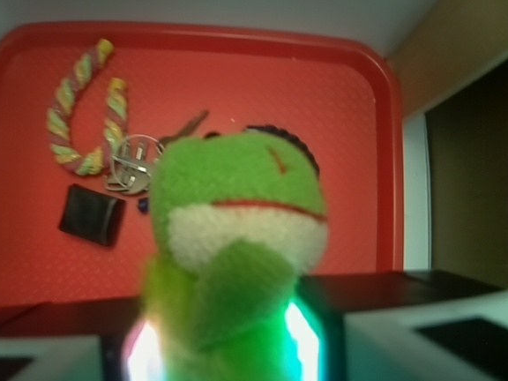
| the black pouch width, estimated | 4.8 cm |
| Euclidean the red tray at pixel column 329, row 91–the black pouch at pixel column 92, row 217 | 25.1 cm |
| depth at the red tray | 28.0 cm |
